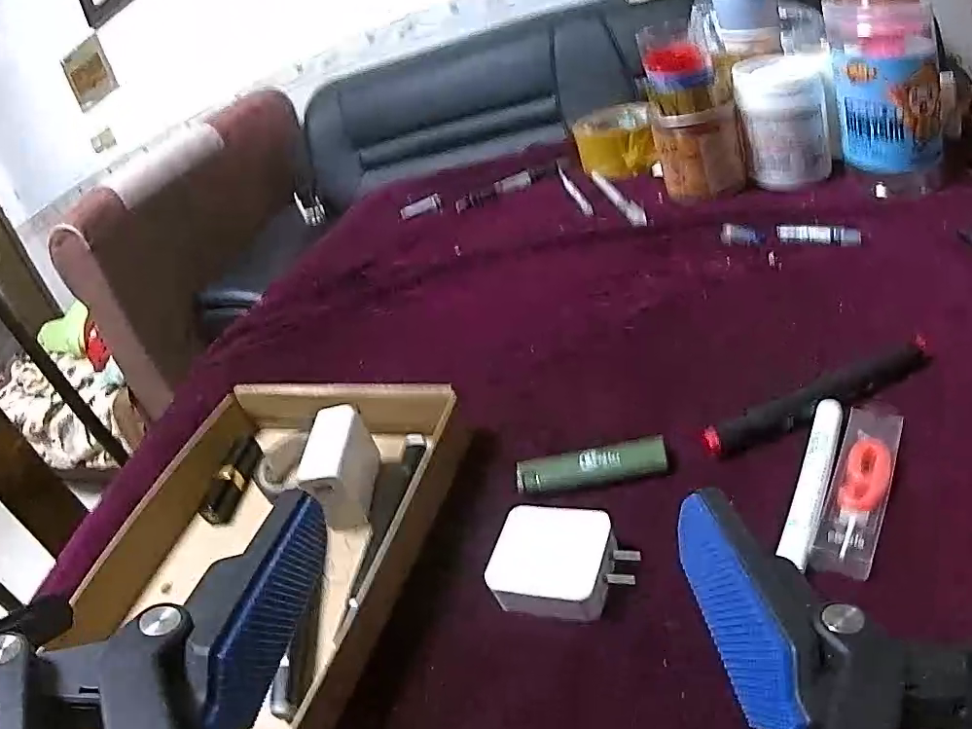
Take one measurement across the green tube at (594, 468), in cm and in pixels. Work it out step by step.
Physical size: about 8.1 cm
Edges: (515, 484), (670, 453)
Size in the image = sqrt((670 - 515)^2 + (484 - 453)^2) = 158 px
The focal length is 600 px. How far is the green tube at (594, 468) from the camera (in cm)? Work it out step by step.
Distance from the camera = focal length * physical size / size in the image = 600 * 8.1 / 158 = 30.8 cm
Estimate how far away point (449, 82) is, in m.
1.506
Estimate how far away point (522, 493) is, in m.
0.314
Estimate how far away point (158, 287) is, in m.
1.323
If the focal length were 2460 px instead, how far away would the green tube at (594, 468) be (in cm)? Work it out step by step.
Distance from the camera = focal length * physical size / size in the image = 2460 * 8.1 / 158 = 126.1 cm
